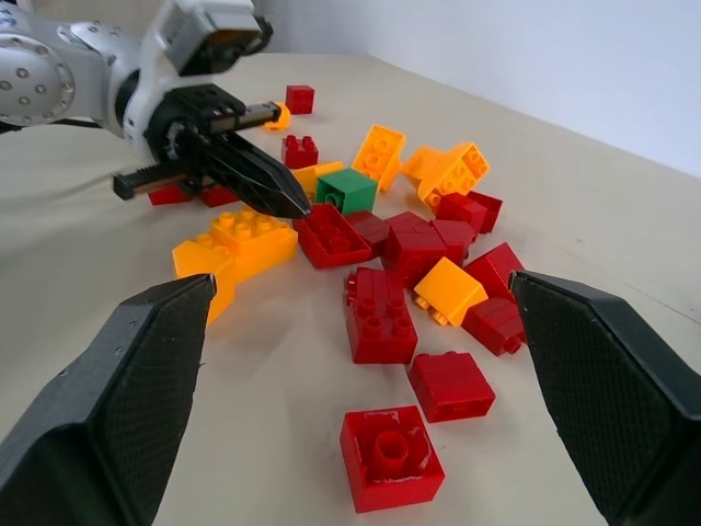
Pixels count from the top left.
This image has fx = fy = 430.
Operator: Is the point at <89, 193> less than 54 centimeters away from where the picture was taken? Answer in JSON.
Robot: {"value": true}
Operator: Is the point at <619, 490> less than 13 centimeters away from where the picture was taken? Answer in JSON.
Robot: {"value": true}
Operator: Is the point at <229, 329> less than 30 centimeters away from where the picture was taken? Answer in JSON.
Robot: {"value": true}
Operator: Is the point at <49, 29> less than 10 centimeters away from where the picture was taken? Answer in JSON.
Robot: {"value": false}
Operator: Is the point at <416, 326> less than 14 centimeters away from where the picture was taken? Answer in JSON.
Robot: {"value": false}
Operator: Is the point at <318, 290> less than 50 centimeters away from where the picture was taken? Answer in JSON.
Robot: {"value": true}
